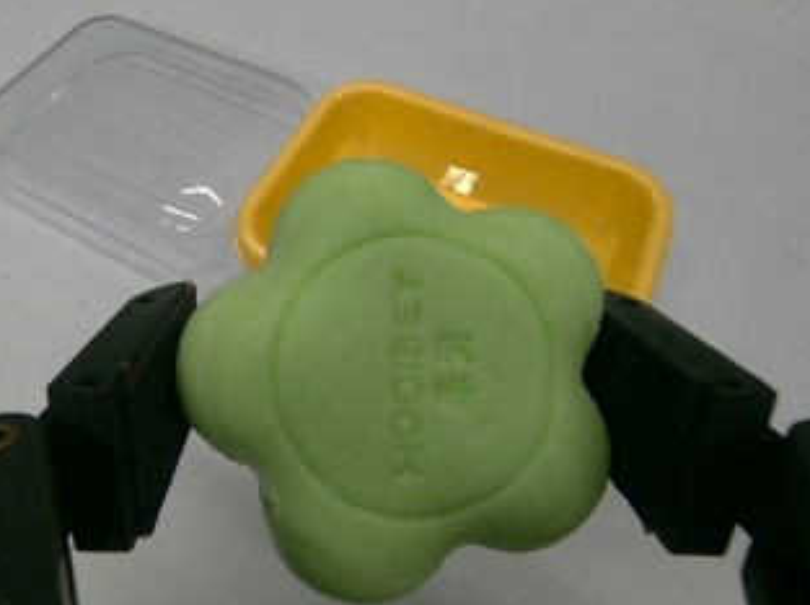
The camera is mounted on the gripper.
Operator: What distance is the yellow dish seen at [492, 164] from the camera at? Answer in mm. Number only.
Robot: 208
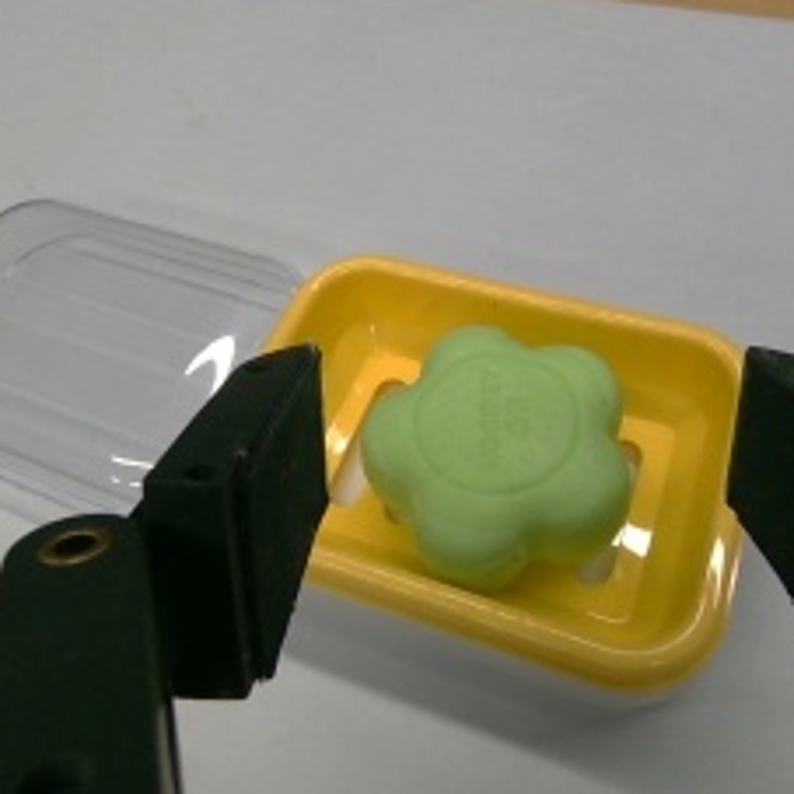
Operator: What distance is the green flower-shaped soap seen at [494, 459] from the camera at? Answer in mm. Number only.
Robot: 170
